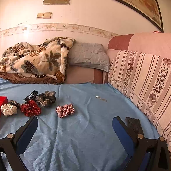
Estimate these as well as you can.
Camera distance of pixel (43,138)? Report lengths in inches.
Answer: 9.0 in
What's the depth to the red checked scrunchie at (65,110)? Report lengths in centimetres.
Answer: 35.2 cm
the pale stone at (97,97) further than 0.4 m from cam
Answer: yep
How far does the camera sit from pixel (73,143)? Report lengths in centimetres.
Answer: 23.7 cm
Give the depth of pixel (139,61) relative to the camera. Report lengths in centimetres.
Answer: 47.5 cm
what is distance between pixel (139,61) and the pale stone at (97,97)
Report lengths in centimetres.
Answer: 35.7 cm
